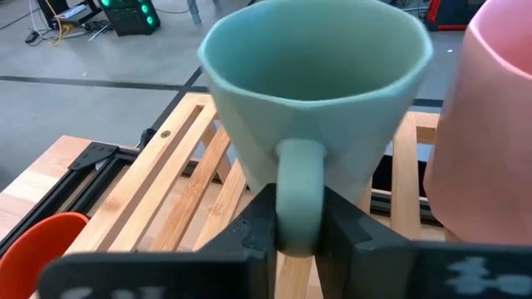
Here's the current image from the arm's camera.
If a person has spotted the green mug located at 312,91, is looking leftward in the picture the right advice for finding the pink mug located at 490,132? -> no
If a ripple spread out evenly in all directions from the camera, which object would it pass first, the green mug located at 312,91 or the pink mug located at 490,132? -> the pink mug
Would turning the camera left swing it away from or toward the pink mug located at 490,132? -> away from
